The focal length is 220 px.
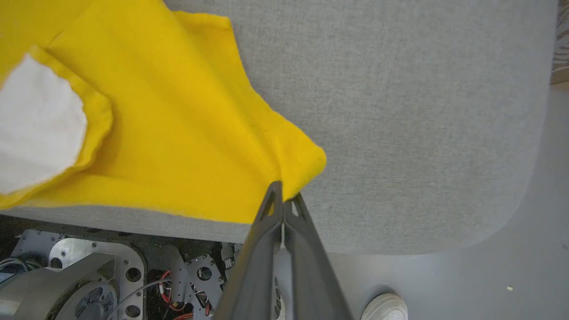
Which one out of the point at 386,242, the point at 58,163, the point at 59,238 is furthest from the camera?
the point at 59,238

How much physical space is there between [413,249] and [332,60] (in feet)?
0.567

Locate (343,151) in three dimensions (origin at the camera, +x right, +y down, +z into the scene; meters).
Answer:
(0.046, -0.006, 0.168)

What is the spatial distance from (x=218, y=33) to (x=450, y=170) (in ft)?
0.671

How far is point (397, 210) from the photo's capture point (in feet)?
0.586

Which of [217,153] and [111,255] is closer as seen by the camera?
[217,153]

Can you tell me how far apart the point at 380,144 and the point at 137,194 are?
18.3 centimetres

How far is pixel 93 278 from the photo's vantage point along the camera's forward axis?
0.816ft

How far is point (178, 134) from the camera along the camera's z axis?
15.2 cm

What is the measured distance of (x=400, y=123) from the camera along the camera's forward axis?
6.56 inches

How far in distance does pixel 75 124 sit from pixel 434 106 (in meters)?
0.258

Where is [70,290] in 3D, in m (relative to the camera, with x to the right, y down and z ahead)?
(-0.227, 0.140, 0.222)

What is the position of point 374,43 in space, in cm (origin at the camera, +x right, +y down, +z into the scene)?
(6.6, -8.3, 15.5)

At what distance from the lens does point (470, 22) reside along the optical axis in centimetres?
15.9

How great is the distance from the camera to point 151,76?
145 millimetres

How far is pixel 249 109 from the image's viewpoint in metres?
0.150

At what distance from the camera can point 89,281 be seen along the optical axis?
243mm

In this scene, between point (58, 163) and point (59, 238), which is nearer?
point (58, 163)

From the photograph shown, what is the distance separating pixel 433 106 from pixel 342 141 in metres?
0.076

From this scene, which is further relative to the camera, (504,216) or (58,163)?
(504,216)

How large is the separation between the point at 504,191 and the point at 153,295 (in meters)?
0.414

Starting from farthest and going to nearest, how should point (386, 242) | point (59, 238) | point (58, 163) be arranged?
point (59, 238)
point (386, 242)
point (58, 163)

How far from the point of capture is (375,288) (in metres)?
0.563
